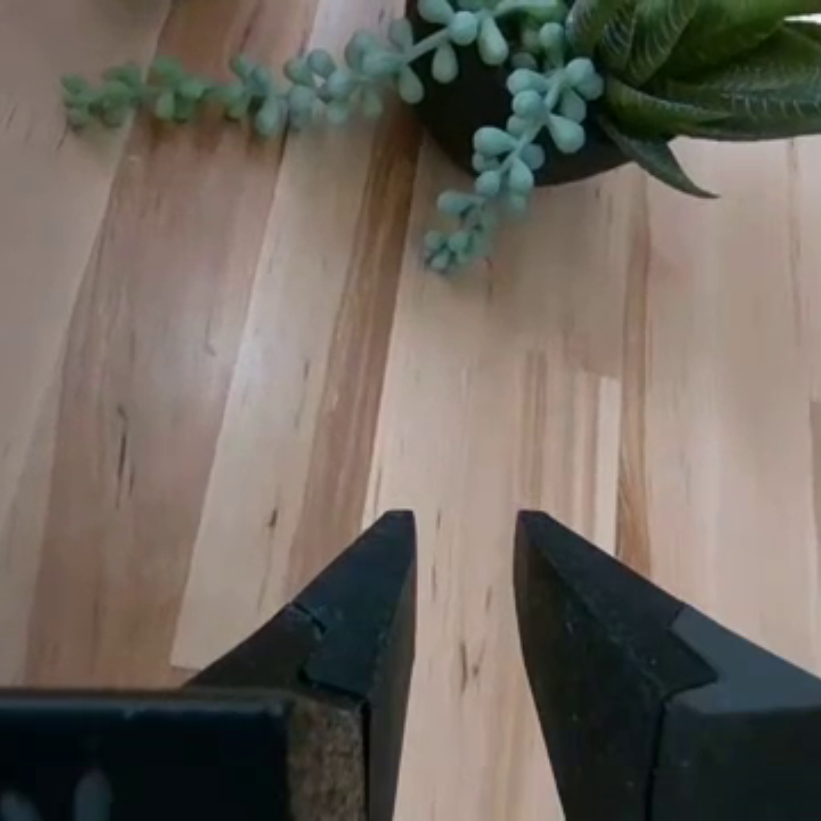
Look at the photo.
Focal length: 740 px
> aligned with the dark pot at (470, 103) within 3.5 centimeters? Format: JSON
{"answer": false}
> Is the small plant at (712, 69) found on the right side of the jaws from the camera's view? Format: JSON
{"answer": true}
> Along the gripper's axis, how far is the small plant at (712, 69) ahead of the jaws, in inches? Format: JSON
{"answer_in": 4.2}
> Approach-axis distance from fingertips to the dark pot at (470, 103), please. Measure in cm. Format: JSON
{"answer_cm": 13.9}
